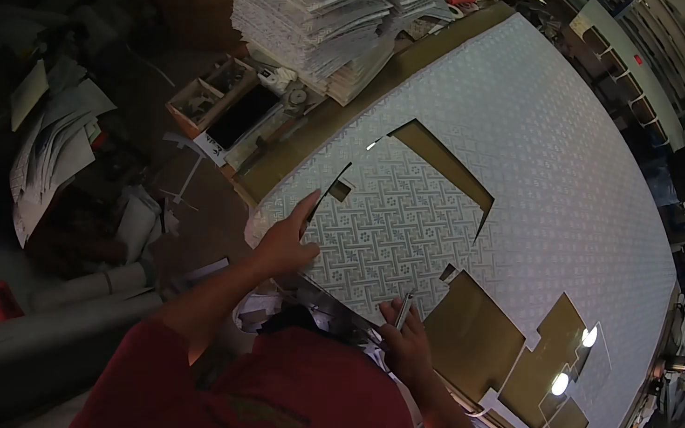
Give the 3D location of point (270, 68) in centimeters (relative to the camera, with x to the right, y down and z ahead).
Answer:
(-16.4, -33.4, 57.7)

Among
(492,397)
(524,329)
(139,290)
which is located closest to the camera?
(492,397)

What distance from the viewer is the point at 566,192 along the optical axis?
1.971 feet

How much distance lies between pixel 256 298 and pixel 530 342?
116.0 centimetres

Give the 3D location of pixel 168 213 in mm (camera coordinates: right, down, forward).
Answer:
(-954, -14, 1357)

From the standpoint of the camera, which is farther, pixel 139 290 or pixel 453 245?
pixel 139 290

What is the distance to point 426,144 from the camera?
0.568 metres

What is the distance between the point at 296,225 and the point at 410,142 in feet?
0.969

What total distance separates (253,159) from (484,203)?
1.585 ft

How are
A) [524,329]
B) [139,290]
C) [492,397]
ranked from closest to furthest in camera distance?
1. [492,397]
2. [524,329]
3. [139,290]

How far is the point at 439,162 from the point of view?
559 mm

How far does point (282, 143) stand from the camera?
55.5 centimetres

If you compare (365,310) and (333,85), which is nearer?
(365,310)

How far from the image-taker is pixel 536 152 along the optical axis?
0.611m

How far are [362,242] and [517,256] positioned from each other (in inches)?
13.94

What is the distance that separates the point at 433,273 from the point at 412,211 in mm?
124

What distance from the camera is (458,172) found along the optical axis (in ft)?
1.835

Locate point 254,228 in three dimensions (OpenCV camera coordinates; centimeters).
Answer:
(-16.3, 2.6, 51.5)

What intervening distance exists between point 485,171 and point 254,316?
1.159 metres

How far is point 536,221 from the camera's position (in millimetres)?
566

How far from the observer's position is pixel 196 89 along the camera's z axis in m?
0.560

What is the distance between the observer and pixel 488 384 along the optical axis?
18.37 inches
